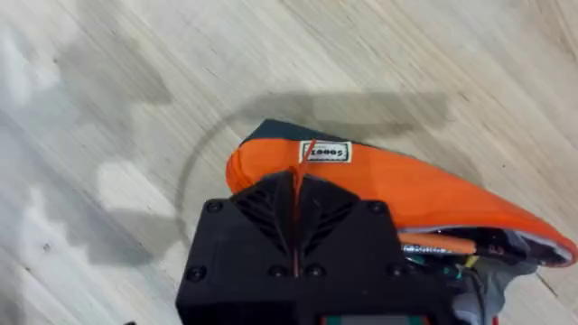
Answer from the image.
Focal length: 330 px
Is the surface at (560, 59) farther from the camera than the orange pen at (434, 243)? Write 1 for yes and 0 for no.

1

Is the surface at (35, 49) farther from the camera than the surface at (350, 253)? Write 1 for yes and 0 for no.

1

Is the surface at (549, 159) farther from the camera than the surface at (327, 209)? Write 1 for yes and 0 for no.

1

